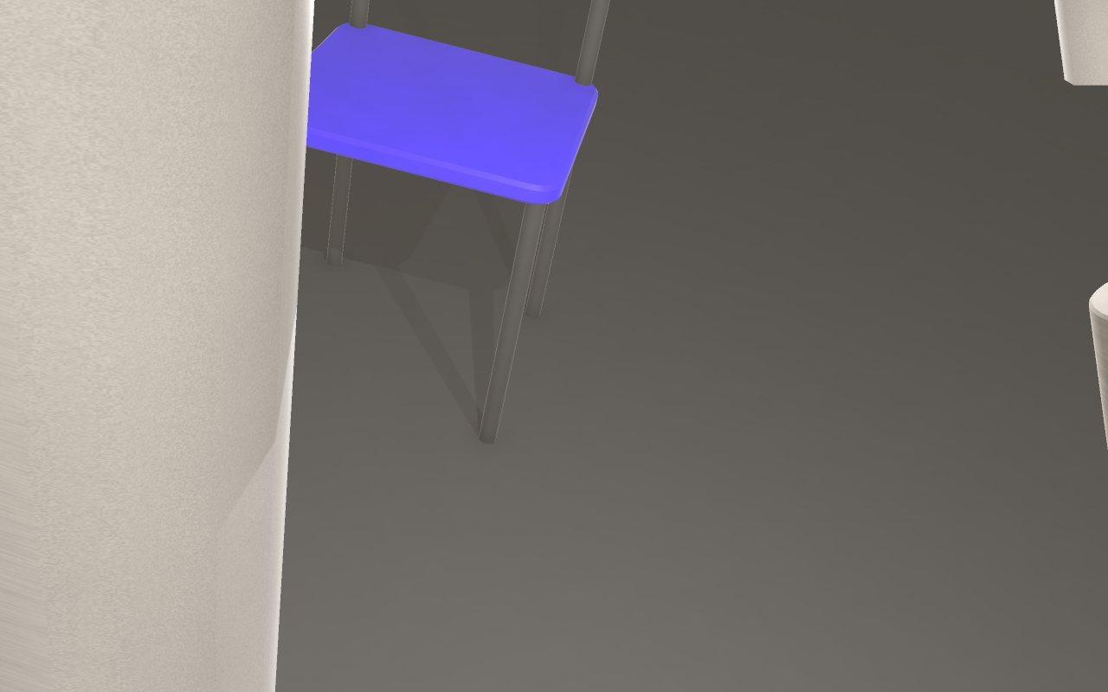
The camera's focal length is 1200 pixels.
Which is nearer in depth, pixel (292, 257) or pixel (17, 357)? The closer one is pixel (17, 357).
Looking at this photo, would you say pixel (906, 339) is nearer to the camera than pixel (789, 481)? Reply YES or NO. NO
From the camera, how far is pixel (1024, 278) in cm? 270 cm.
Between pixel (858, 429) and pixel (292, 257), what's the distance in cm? 197 cm or so.
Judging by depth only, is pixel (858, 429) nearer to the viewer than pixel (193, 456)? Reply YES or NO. NO
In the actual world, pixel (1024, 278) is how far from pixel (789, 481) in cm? Best guess: 109 cm.
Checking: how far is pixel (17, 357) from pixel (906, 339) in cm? approx 233 cm
